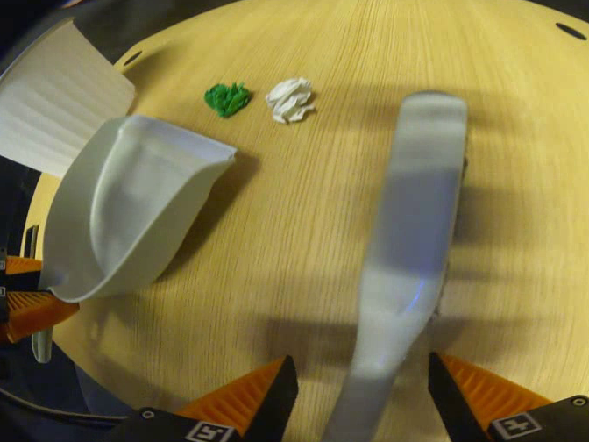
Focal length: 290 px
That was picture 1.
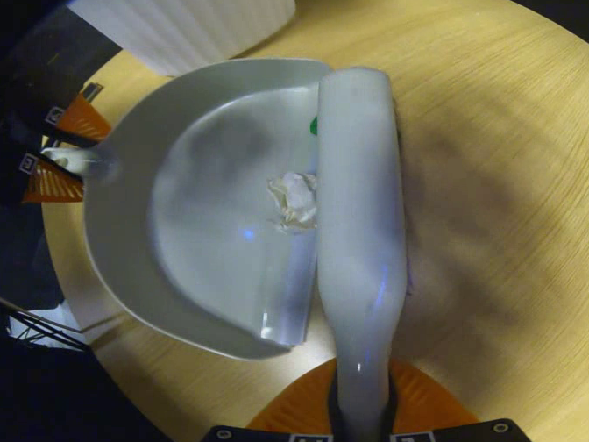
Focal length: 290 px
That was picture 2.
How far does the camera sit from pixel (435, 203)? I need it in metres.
About 0.171 meters.

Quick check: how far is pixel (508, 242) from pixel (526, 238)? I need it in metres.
The distance is about 0.015 meters.

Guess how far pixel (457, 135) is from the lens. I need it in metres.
About 0.173 meters.

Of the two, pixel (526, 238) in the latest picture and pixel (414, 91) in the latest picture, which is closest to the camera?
Pixel (526, 238) in the latest picture is nearer the lens.

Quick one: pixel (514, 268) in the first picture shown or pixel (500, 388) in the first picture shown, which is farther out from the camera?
Pixel (514, 268) in the first picture shown is farther.

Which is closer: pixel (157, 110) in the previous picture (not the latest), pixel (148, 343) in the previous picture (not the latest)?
Pixel (148, 343) in the previous picture (not the latest) is in front.

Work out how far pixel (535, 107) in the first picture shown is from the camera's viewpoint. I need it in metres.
Estimated at 0.148 meters.

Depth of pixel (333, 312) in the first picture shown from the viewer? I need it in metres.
It's about 0.160 meters away.

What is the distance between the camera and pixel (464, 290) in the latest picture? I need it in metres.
It's roughly 0.157 meters from the lens.

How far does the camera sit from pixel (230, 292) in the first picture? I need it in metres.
Its depth is about 0.189 meters.

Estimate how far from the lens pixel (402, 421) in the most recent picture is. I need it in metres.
Somewhere near 0.069 meters.

